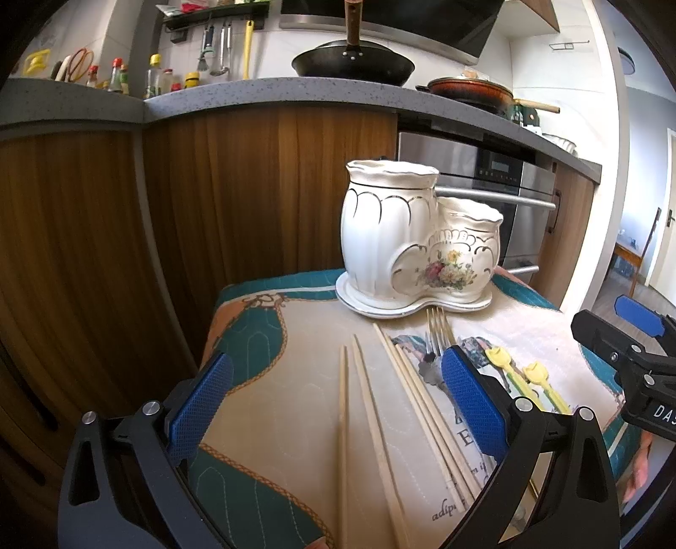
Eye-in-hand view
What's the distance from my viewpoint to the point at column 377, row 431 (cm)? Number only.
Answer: 15.8
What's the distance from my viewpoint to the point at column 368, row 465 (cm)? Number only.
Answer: 13.4
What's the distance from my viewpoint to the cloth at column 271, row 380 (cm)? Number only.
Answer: 19.5
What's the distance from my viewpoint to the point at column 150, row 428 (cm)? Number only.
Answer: 5.2
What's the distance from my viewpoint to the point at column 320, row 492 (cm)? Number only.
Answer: 11.7
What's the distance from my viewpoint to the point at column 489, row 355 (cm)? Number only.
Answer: 21.6
